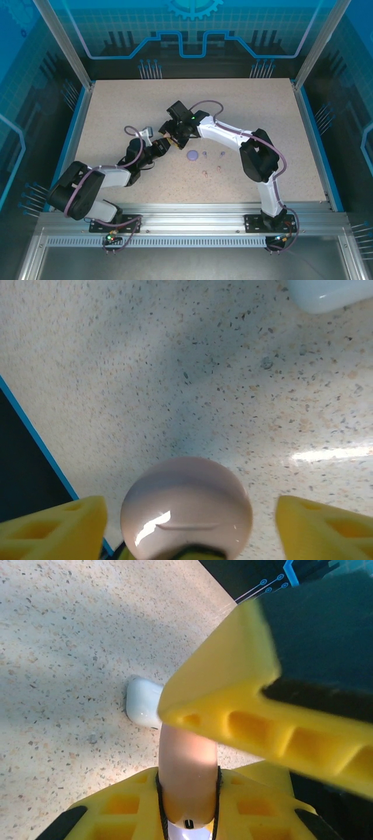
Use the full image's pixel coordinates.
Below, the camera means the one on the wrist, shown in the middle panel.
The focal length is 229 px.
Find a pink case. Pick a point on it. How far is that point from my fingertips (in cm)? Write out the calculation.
Where the fingertips would meet: at (190, 507), depth ~ 9.3 cm
Pink case: at (186, 507), depth ~ 8.0 cm
Ahead = object depth - fingertip depth = 8.0 - 9.3 = -1.3 cm
Right of the fingertips ~ -0.2 cm
Down from the fingertips ~ -0.5 cm
Straight-line distance = sqrt(ahead**2 + right**2 + down**2) = sqrt((-1.3)**2 + (-0.2)**2 + (-0.5)**2) = 1.4 cm
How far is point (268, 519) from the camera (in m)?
0.199
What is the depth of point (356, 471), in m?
0.140
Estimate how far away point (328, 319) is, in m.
0.116
